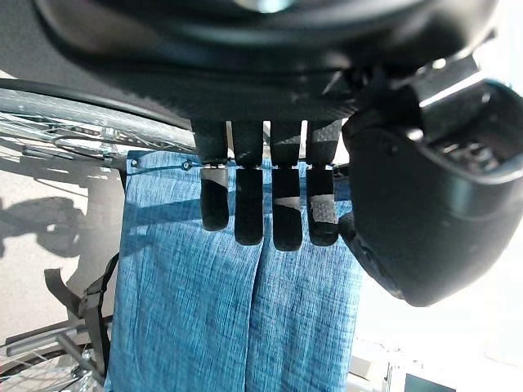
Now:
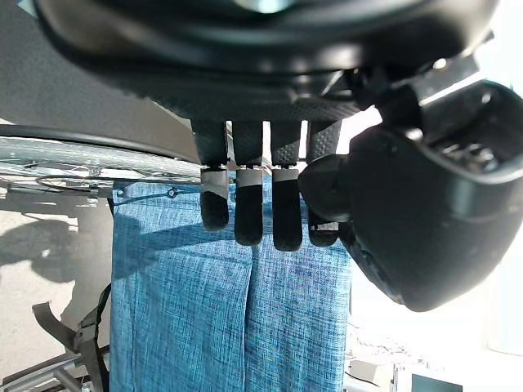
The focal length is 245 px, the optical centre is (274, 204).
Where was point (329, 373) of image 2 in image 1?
[336, 354]
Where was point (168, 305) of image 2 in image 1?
[175, 276]
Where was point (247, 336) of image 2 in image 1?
[253, 311]
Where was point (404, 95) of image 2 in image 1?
on the gripper
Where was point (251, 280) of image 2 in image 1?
[261, 256]
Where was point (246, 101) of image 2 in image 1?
on the gripper
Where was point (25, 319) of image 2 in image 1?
[36, 282]
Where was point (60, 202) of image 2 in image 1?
[72, 171]
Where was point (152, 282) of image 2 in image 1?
[160, 252]
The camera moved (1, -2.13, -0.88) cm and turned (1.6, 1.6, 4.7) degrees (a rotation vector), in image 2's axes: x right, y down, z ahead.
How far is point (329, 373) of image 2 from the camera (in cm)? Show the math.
Match in image 1: (336, 354)
Lens distortion: small
Without the rotation = (336, 354) rotated by (-1.6, -1.6, -4.7) degrees = (342, 357)
Disparity in y = 357 − 373 = -16 px
Pixels from centre = 357 − 204 = 153 px
Depth = (focal length × move down − pixels from centre × move ahead) / disparity = (245 × (-2.13) − 153 × (-0.88)) / (-16) = (-521.85 − (-134.64)) / (-16) = -387.21 / (-16) = 24.2 cm
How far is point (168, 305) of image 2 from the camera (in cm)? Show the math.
Match in image 1: (175, 276)
Lens distortion: small
Without the rotation = (175, 276) rotated by (-1.6, -1.6, -4.7) degrees = (173, 293)
Disparity in y = 293 − 305 = -12 px
Pixels from centre = 293 − 204 = 89 px
Depth = (focal length × move down − pixels from centre × move ahead) / disparity = (245 × (-2.13) − 89 × (-0.88)) / (-12) = (-521.85 − (-78.32)) / (-12) = -443.53 / (-12) = 37.0 cm
